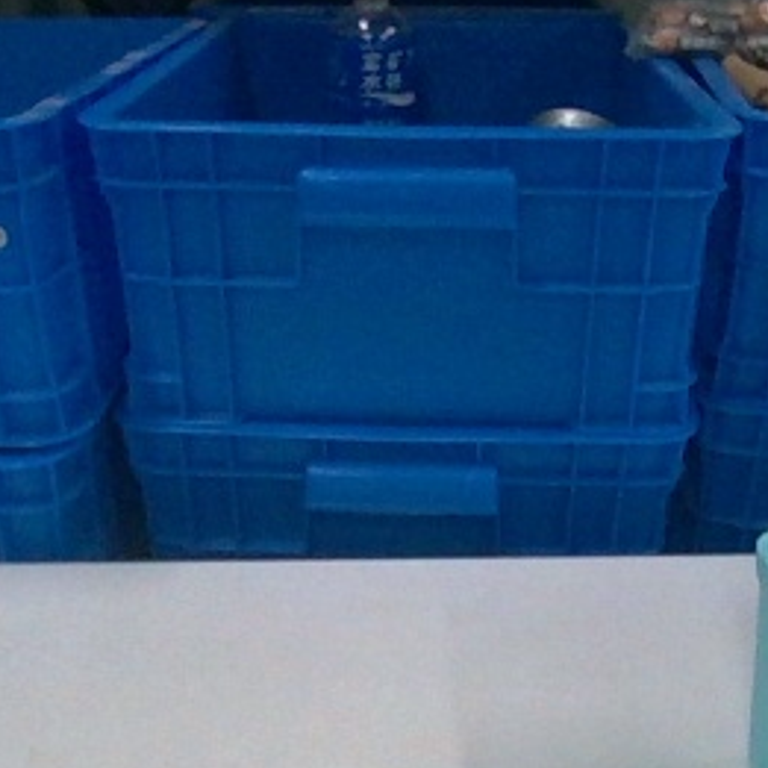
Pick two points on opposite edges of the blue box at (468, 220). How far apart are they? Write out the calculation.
True span ≈ 28.5 cm
Opposite edges: (116, 220), (707, 220)
Apparent span = 707 - 116 = 591 px
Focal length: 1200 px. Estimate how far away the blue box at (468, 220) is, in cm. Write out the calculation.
Depth = focal length · true span / apparent span = 1200 · 28.5 / 591 = 57.9 cm
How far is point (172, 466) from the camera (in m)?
0.643
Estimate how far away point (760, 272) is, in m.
0.624
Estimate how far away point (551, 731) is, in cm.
49.5
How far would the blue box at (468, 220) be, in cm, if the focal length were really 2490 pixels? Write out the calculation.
Depth = focal length · true span / apparent span = 2490 · 28.5 / 591 = 120.1 cm
